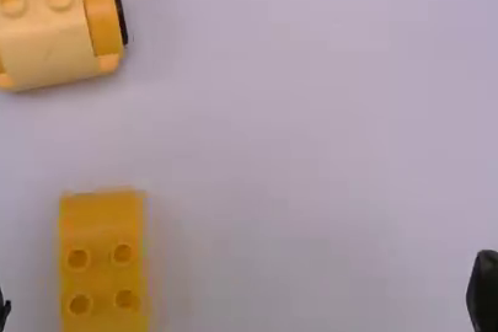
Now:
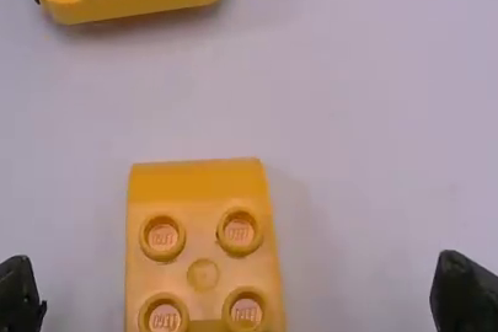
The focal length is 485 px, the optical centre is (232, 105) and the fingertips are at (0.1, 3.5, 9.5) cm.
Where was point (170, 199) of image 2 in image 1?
[84, 228]
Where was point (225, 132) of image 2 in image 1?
[123, 161]
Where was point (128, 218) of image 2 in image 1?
[58, 240]
